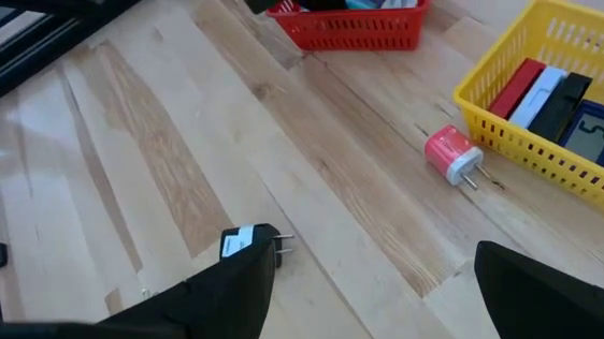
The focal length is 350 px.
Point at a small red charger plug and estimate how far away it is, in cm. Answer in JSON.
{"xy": [455, 156], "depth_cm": 25.5}
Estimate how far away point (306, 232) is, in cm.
29.1
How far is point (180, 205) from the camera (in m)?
0.333
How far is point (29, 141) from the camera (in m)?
0.425
